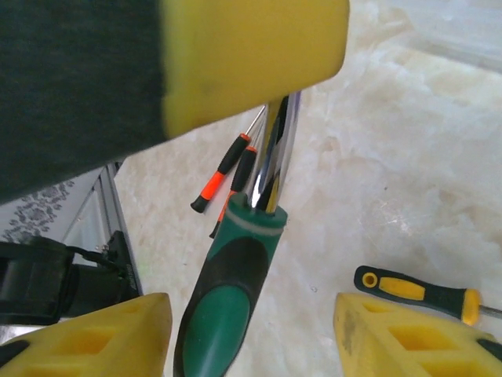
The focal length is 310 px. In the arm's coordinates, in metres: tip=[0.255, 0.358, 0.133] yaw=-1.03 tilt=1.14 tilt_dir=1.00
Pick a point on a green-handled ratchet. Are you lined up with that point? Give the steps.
Green-handled ratchet: at (235, 298)
Spot straight below the gripper: (253, 308)
Error right in the picture ≈ 0.010 m, ignoring height (the point only appears left of the landing spot because of the viewpoint)
Error up in the picture ≈ -0.001 m
Picture right, in the arm's axes = (cos(yaw), sin(yaw)) = (cos(-1.03), sin(-1.03)) = (0.515, -0.857)
Picture up, in the arm's axes = (-sin(yaw), cos(yaw)) = (0.857, 0.515)
Move = error right · picture right + error up · picture up = 0.010 · (0.515, -0.857) + (-0.001) · (0.857, 0.515) = (0.004, -0.009) m
New position = tip + move = (0.255, 0.358) + (0.004, -0.009) = (0.259, 0.349) m
Distance to move = √(0.004² + (-0.009)²) = 0.010 m
Lined up (within 0.02 m)? 0.010 < 0.02, so yes
